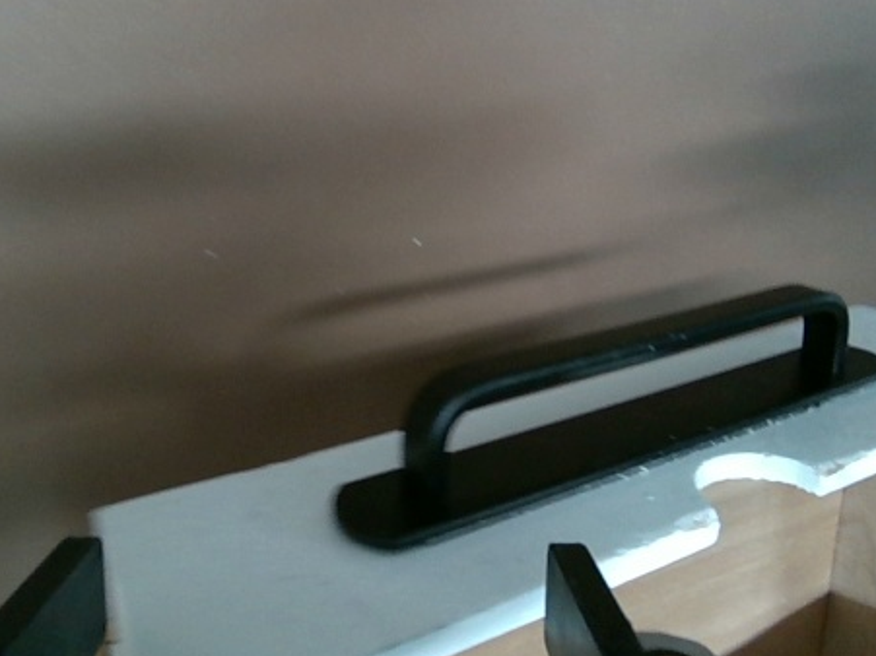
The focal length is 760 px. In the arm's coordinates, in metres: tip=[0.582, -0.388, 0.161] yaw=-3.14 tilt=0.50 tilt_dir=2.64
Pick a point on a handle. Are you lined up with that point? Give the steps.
Handle: pixel (474, 385)
Going straight down, the gripper lands at: (169, 310)
Error right in the picture ≈ 0.066 m
Error up in the picture ≈ 0.007 m, after correcting for the viewing angle (in raw pixels, the point is below the landing spot)
Picture right, in the arm's axes = (cos(yaw), sin(yaw)) = (cos(-3.14), sin(-3.14)) = (-1.000, -0.002)
Picture up, in the arm's axes = (-sin(yaw), cos(yaw)) = (0.002, -1.000)
Move = error right × picture right + error up × picture up = 0.066 × (-1.000, -0.002) + 0.007 × (0.002, -1.000) = (-0.066, -0.007) m
New position = tip + move = (0.582, -0.388) + (-0.066, -0.007) = (0.516, -0.395) m
Length of the move = √((-0.066)² + (-0.007)²) = 0.066 m
Lined up (within 0.02 m)? 0.066 ≥ 0.02, so no
